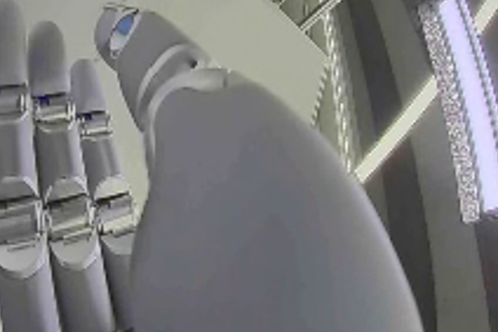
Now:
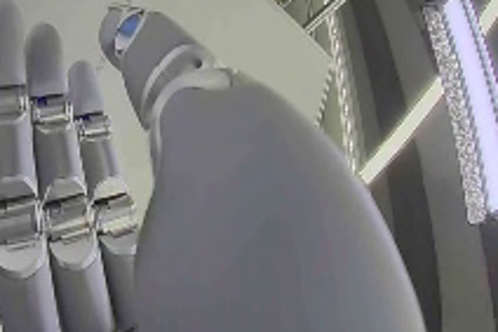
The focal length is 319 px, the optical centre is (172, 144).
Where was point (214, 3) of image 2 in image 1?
[210, 2]
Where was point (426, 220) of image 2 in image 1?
[421, 218]
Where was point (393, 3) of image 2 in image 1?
[388, 2]
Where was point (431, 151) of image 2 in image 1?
[425, 151]
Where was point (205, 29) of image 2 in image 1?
[200, 28]
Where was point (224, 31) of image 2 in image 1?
[219, 30]
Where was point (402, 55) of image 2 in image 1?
[398, 54]
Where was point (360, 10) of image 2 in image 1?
[356, 9]
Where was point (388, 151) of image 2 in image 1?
[383, 151]
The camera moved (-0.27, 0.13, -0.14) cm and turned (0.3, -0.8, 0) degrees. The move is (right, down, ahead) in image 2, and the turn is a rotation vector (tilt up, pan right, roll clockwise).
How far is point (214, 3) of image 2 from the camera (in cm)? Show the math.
Same point in image 1: (210, 2)
Lens distortion: too large to triangulate
Estimated depth ≈ 129.0 cm
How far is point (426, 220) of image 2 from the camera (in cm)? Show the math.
Same point in image 1: (421, 218)
Lens distortion: too large to triangulate
Estimated depth ≈ 193.2 cm
